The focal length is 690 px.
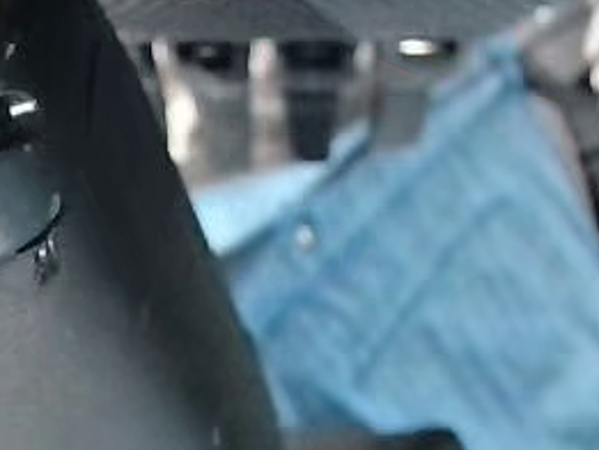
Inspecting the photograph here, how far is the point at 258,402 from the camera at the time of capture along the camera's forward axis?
0.080 meters

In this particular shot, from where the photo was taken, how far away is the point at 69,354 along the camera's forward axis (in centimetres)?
6.3

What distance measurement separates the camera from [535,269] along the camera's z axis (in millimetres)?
535

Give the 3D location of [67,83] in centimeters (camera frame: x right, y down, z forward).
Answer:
(-2.0, -1.3, 6.0)

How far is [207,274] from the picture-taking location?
7.5 centimetres

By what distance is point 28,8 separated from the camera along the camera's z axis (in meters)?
0.059

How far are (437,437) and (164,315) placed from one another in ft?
0.390

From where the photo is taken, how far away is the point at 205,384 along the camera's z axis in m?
0.072

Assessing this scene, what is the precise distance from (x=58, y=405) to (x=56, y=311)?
10 mm

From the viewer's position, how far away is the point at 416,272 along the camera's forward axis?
45.3cm

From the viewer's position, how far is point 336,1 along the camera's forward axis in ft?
0.252

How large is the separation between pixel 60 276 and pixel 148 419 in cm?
1.8

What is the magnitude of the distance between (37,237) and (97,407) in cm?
1.9

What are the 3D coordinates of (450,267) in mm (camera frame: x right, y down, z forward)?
(99, 28, 475)

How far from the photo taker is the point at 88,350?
0.063m

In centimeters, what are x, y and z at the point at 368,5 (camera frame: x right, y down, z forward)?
(0.7, -2.4, 7.7)
